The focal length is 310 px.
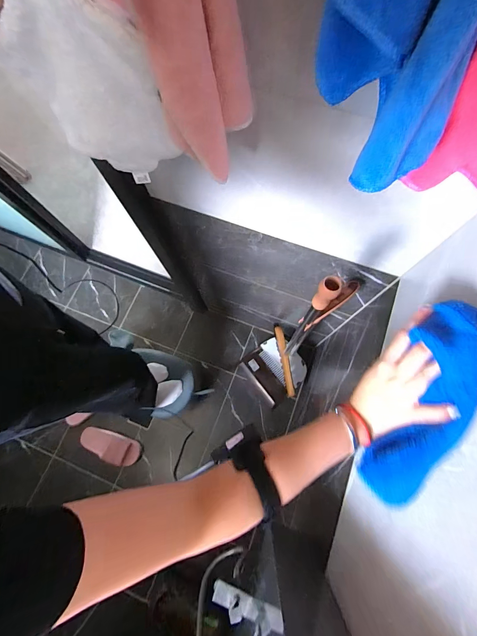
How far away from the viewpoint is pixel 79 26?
0.997 ft

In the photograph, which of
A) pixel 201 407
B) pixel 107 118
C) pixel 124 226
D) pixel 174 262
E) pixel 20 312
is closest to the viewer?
pixel 107 118

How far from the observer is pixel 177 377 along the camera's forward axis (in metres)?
1.17

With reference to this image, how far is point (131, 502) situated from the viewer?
0.959ft

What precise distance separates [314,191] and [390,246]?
0.17 metres

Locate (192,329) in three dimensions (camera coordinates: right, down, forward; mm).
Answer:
(-218, 44, 1468)

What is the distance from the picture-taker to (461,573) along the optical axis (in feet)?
0.78

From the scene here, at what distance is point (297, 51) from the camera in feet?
0.94

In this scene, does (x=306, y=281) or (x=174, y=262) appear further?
(x=174, y=262)

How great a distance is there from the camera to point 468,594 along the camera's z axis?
227 mm

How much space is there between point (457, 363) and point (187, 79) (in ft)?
1.18

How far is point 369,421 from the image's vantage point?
1.222ft

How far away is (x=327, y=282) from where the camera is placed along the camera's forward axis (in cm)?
42.1

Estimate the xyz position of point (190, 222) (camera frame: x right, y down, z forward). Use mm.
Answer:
(-108, -223, 688)

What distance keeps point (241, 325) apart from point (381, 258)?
96.8 cm

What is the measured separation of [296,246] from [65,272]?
4.477 ft

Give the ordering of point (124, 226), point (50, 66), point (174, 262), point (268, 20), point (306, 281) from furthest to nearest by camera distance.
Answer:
point (124, 226), point (174, 262), point (306, 281), point (50, 66), point (268, 20)

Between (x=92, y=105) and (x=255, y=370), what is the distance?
3.783ft

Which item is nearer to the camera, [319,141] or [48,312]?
[319,141]

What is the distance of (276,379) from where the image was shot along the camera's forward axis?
52.44 inches

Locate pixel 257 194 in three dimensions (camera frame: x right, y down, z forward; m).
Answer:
(0.032, -0.216, 0.510)

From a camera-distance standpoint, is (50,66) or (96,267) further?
(96,267)

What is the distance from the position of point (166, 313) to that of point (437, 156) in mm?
1352
